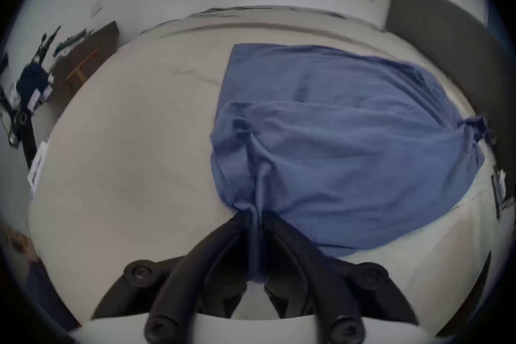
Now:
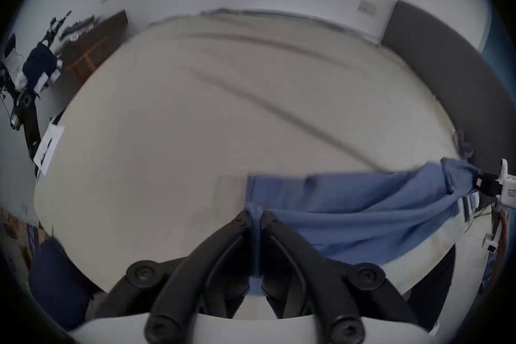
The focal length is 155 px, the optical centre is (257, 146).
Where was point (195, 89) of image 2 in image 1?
[156, 90]
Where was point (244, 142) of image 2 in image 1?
[205, 163]
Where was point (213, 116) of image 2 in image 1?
[168, 124]
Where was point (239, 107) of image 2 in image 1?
[206, 105]
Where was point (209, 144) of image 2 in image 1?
[154, 168]
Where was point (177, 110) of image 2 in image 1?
[131, 121]
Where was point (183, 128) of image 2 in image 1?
[130, 145]
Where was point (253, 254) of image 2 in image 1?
on the gripper
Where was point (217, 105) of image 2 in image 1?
[176, 107]
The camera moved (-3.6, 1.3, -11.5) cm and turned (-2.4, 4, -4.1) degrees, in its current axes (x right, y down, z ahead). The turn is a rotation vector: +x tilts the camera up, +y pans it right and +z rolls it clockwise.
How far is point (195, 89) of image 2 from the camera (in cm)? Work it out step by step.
Same point in image 1: (156, 90)
Lens distortion: too large to triangulate
Depth ~ 31.0 cm
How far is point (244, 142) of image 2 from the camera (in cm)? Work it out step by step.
Same point in image 1: (205, 163)
Lens distortion: small
Without the rotation = (205, 163) rotated by (2.4, -4, 4.1) degrees = (192, 153)
Disparity in x = 192 - 244 = -52 px
Pixels from centre = 192 - 257 = -65 px
Depth = (focal length * move right - pixels from centre * move ahead) / disparity = (155 * (-3.6) - (-65) * (-11.5)) / (-52) = (-558 - 747.5) / (-52) = -1305.5 / (-52) = 25.1 cm
